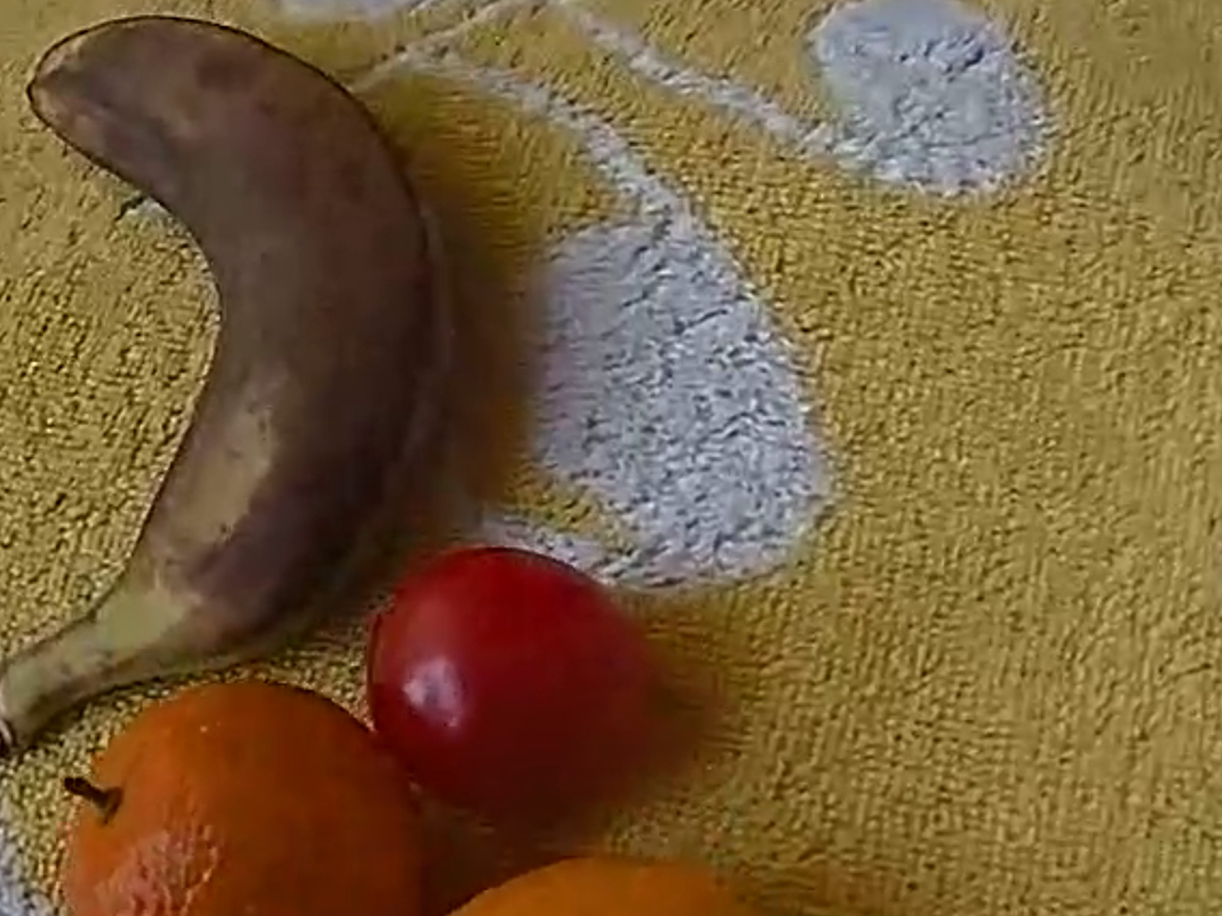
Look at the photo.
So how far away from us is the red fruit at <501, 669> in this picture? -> 13.6 cm
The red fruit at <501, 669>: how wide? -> 3.0 cm
